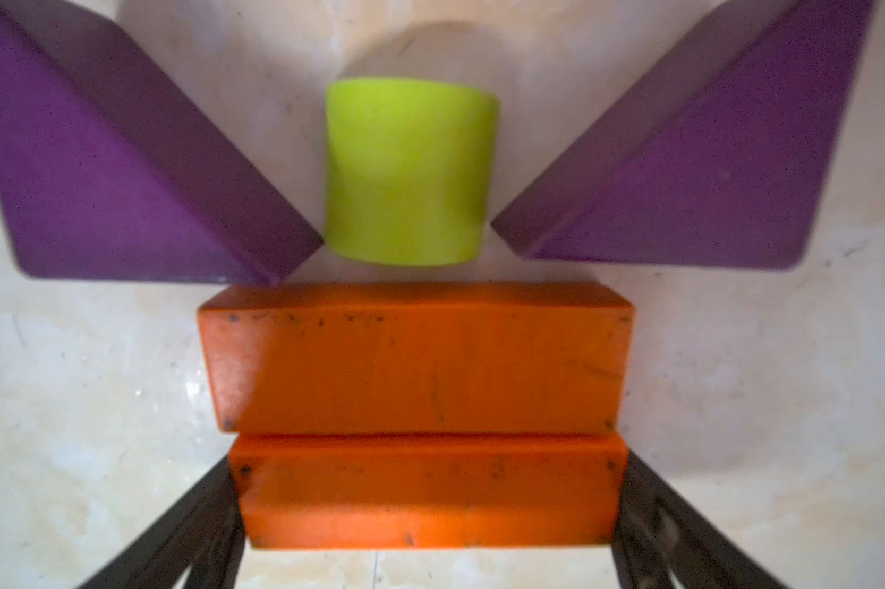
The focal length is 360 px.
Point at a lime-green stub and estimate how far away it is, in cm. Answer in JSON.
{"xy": [409, 173], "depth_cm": 6.5}
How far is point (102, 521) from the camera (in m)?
0.108
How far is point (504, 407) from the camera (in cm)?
7.7
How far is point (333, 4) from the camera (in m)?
0.073
